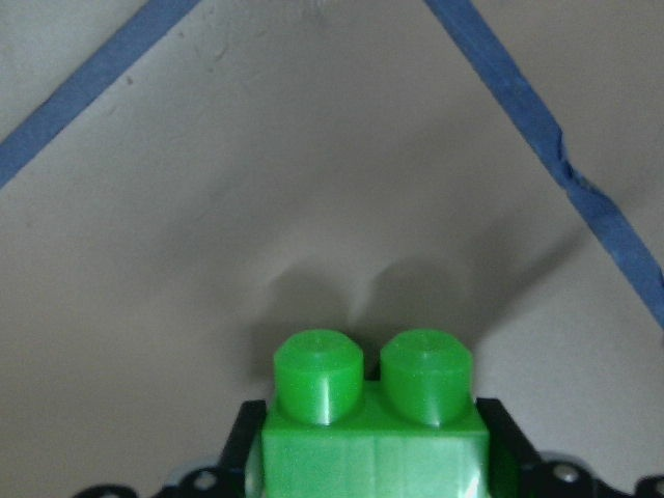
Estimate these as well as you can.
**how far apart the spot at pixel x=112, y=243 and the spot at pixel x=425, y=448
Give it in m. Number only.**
0.116

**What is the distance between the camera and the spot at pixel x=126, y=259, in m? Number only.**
0.160

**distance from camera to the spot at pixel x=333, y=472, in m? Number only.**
0.129

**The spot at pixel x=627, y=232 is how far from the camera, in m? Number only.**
0.147

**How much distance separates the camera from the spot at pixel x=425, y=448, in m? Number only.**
0.127

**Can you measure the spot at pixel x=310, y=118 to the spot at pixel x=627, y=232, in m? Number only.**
0.103

